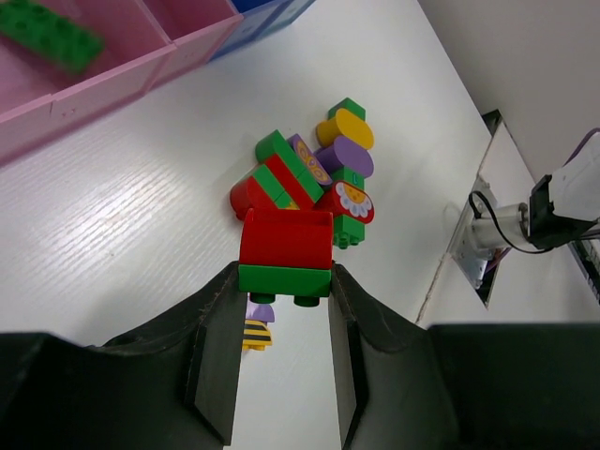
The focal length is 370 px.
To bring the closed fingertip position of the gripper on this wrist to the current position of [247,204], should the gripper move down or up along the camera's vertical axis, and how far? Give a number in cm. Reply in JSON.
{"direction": "up", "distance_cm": 3.7}

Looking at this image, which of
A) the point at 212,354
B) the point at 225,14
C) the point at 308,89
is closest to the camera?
the point at 212,354

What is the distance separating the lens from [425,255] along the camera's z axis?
0.520 meters

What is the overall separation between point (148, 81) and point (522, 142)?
0.769 m

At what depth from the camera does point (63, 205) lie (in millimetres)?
258

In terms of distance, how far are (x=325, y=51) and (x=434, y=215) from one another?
28.1cm

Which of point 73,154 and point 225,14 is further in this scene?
point 225,14

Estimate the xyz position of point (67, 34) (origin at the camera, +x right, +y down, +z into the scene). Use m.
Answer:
(-0.166, -0.134, 0.256)

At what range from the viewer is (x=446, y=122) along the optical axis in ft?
2.083

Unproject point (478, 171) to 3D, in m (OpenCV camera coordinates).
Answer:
(0.323, -0.100, 0.674)

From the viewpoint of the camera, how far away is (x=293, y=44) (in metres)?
0.435

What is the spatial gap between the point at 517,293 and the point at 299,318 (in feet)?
1.651

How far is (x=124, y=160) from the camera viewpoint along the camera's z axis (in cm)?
29.0

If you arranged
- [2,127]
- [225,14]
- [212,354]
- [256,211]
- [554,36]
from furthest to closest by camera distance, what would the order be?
[554,36]
[225,14]
[2,127]
[256,211]
[212,354]

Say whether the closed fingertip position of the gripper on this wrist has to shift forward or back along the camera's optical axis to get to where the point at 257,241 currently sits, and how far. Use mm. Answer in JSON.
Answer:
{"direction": "back", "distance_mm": 20}

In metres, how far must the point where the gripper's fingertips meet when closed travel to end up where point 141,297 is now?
0.178

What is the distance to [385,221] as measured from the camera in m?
0.479

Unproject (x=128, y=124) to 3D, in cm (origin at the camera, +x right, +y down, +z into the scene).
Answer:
(-14.2, -8.2, 29.7)

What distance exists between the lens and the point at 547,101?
0.704 meters

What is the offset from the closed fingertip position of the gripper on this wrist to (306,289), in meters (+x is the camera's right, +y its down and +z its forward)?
(0.008, 0.004, -0.022)

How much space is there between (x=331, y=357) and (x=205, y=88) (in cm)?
29.6

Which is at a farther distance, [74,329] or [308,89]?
[308,89]

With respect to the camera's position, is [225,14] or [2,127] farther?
[225,14]

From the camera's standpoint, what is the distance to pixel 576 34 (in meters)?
0.616

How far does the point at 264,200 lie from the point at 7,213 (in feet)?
0.605

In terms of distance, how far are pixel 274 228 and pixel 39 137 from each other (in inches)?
8.02

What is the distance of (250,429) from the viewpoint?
1.028 ft
